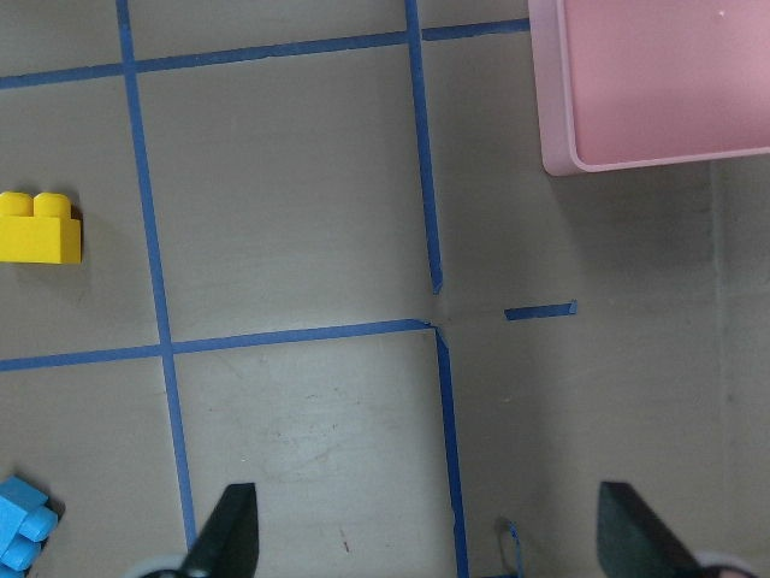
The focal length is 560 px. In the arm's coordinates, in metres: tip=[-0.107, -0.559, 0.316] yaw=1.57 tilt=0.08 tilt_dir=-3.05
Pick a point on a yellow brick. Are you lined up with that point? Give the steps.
Yellow brick: pixel (39, 228)
Spot straight below the gripper: (408, 343)
Offset right in the picture ≈ -0.298 m
Offset up in the picture ≈ 0.105 m
Picture right, in the arm's axes = (cos(yaw), sin(yaw)) = (cos(1.57), sin(1.57)) = (0.001, 1.000)
Picture up, in the arm's axes = (-sin(yaw), cos(yaw)) = (-1.000, 0.001)
Move = offset right · picture right + offset up · picture up = -0.298 · (0.001, 1.000) + 0.105 · (-1.000, 0.001) = (-0.105, -0.298) m
Target = tip + move = (-0.107, -0.559) + (-0.105, -0.298) = (-0.212, -0.857) m
Distance to move = √((-0.105)² + (-0.298)²) = 0.316 m
Lined up (within 0.02 m)? 0.316 ≥ 0.02, so no
